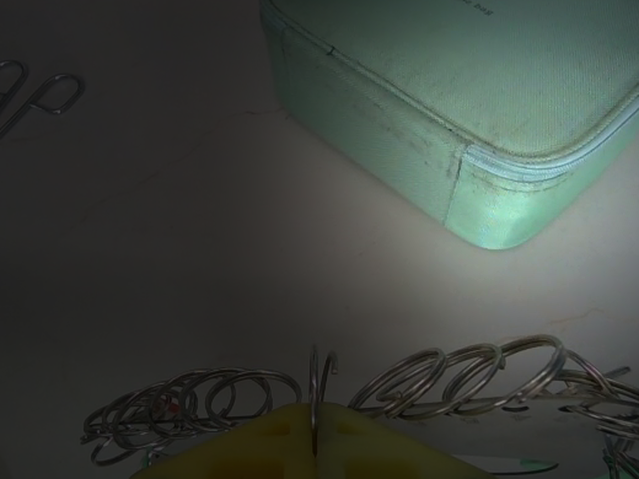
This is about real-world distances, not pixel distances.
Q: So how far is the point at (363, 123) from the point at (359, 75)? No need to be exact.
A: 3 cm
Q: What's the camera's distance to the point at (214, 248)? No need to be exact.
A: 35 cm
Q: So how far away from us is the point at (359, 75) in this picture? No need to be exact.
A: 31 cm
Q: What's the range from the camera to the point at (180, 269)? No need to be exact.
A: 34 cm
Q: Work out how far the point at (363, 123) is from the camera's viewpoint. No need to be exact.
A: 33 cm
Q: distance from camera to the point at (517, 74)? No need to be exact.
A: 29 cm
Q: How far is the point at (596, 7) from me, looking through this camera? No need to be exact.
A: 31 cm
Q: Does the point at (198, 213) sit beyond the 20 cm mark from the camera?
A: Yes
